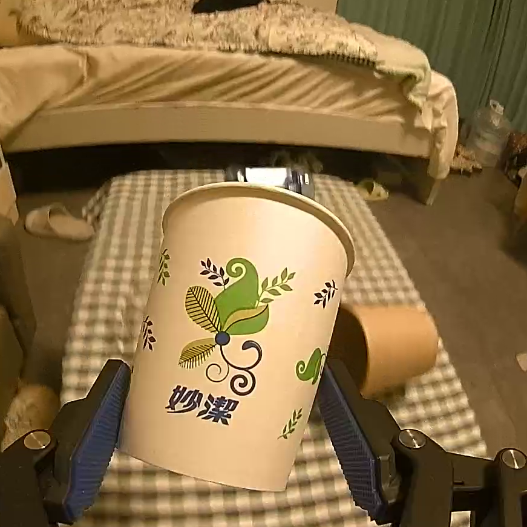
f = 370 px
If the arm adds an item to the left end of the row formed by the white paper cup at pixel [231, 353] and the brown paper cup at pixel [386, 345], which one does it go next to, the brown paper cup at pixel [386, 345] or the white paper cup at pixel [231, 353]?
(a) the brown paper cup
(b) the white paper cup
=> (b) the white paper cup
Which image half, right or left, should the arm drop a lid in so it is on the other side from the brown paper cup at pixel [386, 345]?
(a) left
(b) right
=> (a) left
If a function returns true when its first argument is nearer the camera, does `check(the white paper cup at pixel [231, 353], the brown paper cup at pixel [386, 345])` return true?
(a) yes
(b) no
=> (a) yes
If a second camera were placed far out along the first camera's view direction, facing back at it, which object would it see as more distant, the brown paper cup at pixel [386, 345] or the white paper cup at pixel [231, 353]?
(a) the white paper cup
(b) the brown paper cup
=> (a) the white paper cup
